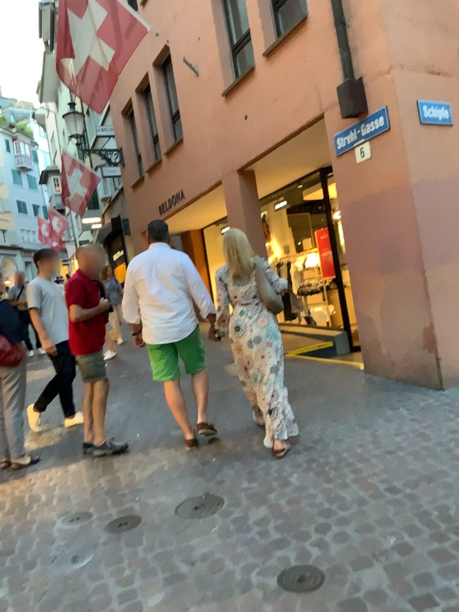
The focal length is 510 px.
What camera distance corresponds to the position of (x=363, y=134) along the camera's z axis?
460 centimetres

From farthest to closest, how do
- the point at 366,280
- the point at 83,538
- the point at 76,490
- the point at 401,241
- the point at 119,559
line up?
the point at 366,280 → the point at 401,241 → the point at 76,490 → the point at 83,538 → the point at 119,559

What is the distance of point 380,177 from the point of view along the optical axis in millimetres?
4656

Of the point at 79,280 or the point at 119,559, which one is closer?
the point at 119,559

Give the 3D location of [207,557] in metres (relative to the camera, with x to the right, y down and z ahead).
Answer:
(-0.10, 1.22, 2.40)

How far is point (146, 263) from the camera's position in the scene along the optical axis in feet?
12.7

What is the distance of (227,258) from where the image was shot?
382 cm

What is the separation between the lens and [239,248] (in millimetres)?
3775

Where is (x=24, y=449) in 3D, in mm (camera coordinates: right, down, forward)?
(-1712, 1257, 4262)

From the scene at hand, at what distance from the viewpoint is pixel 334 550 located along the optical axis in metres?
2.31

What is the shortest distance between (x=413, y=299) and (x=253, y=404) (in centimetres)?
185

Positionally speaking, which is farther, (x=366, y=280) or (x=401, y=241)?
(x=366, y=280)

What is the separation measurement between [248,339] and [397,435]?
4.04 ft

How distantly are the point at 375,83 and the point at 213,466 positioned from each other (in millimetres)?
3584

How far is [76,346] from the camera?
418 cm

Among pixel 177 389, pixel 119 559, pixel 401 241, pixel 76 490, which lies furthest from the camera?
pixel 401 241

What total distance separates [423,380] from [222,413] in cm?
186

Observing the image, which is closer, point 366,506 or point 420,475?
point 366,506

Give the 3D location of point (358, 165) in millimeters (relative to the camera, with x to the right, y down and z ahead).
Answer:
(1213, -1252, 4742)

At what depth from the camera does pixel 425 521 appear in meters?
2.43

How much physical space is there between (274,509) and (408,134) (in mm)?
3385

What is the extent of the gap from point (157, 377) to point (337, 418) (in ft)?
4.86

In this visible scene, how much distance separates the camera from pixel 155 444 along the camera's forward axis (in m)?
4.11
